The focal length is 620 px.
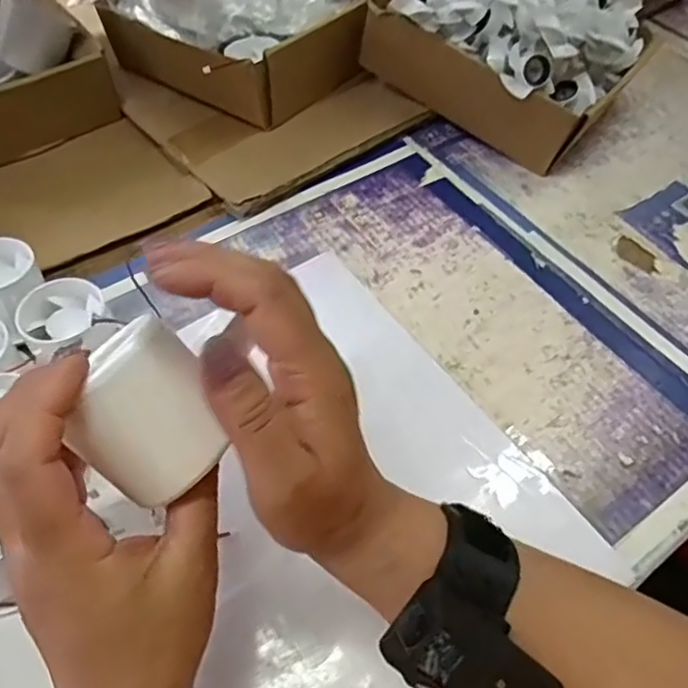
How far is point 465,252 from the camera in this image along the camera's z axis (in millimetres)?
473

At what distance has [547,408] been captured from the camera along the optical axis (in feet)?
1.312

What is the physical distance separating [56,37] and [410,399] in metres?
0.449

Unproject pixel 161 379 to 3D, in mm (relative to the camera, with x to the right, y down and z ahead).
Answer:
(-69, 13, 235)

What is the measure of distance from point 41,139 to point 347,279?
1.043ft

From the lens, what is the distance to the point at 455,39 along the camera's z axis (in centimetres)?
49.7

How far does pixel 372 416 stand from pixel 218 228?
0.642ft

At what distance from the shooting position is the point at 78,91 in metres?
0.539

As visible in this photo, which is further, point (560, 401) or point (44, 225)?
point (44, 225)

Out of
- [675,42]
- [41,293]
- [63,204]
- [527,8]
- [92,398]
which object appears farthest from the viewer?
[675,42]

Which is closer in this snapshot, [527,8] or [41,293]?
[41,293]

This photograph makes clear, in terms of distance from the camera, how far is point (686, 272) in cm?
46.5

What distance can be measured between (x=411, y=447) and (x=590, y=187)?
0.294 meters

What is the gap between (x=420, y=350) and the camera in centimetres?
41.9

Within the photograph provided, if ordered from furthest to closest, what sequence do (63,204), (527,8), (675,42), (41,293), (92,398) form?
(675,42) → (63,204) → (527,8) → (41,293) → (92,398)

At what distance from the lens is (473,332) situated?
430 mm

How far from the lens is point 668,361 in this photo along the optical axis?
1.375 ft

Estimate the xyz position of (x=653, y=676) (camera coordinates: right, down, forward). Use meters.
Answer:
(0.131, 0.140, 0.267)

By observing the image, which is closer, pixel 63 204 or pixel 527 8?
pixel 527 8

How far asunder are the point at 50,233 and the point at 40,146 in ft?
0.398

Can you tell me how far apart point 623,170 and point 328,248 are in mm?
282

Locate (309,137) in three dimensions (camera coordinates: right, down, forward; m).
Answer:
(-0.031, -0.182, 0.534)

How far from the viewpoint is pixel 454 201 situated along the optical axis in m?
0.503
